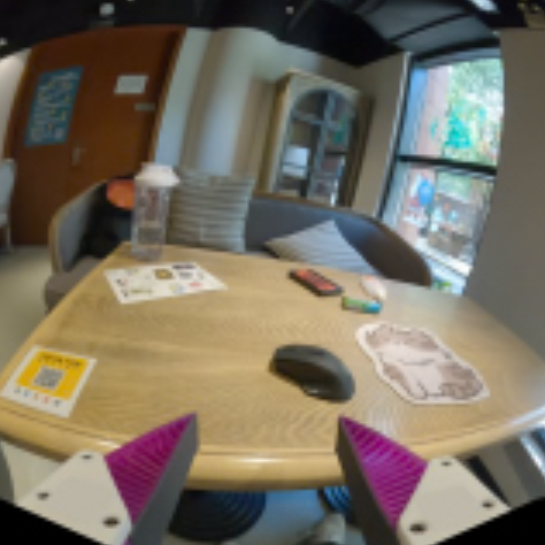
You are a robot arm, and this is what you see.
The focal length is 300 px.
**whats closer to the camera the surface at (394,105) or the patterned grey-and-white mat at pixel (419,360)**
The patterned grey-and-white mat at pixel (419,360)

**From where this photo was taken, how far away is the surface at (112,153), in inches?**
97 inches

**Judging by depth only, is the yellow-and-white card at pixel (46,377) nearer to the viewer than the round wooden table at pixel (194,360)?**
Yes

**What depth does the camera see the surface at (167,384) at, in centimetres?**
32 centimetres

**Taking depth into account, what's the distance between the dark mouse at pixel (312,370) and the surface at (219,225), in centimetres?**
129 centimetres

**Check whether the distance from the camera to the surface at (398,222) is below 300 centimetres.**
Yes

